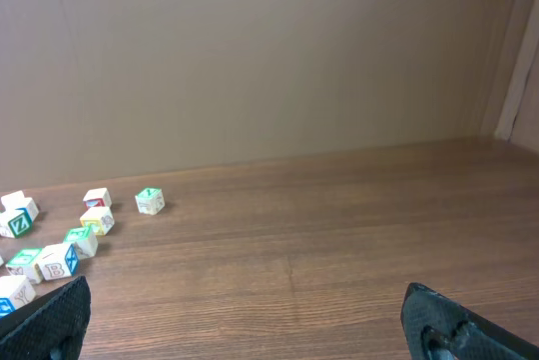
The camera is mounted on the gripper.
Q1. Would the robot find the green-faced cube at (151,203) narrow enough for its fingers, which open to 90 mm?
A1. yes

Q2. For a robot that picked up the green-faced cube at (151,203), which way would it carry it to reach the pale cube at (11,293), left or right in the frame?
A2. left

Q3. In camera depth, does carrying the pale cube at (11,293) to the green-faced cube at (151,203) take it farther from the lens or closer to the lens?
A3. farther

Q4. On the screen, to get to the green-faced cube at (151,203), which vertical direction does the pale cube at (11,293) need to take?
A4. up

